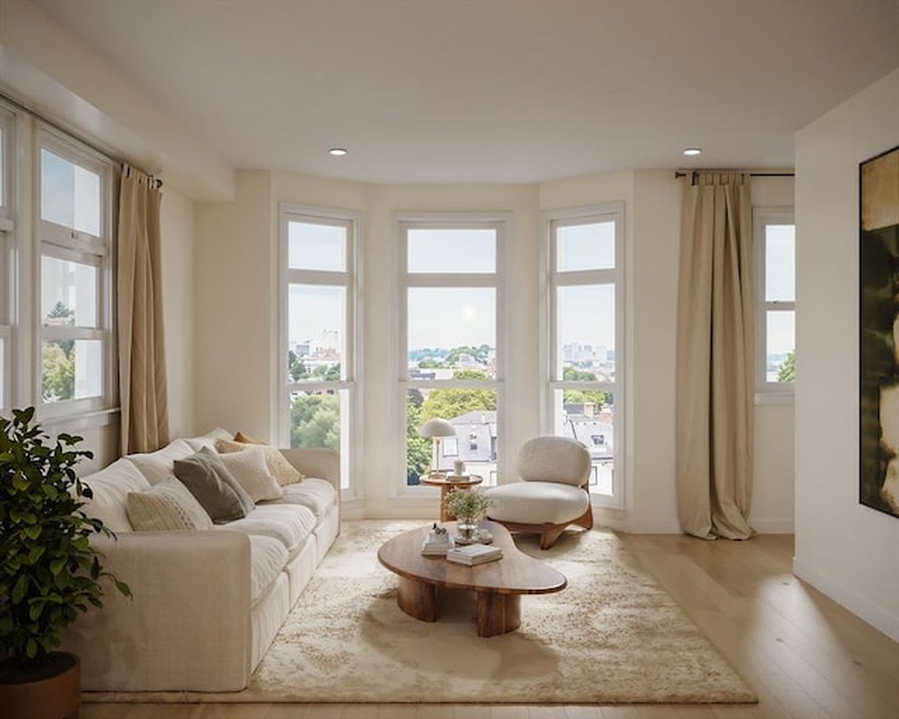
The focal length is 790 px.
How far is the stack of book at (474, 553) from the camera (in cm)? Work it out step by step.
Edge pixels: (446, 559), (501, 550)
True size: about 28.3 cm
Size in the image = sqrt((501 - 446)^2 + (559 - 550)^2) = 56 px
Distance from the camera = focal length * true size / size in the image = 790 * 28.3 / 56 = 399.2 cm
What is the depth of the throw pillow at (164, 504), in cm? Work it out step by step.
Edge pixels: (127, 518), (209, 516)
True size: about 36.4 cm
Size in the image = sqrt((209 - 127)^2 + (518 - 516)^2) = 82 px
Distance from the camera = focal length * true size / size in the image = 790 * 36.4 / 82 = 350.7 cm
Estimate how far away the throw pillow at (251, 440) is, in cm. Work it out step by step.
Edge pixels: (235, 432), (265, 445)
True size: about 22.6 cm
Size in the image = sqrt((265 - 235)^2 + (445 - 432)^2) = 33 px
Distance from the camera = focal length * true size / size in the image = 790 * 22.6 / 33 = 541.0 cm
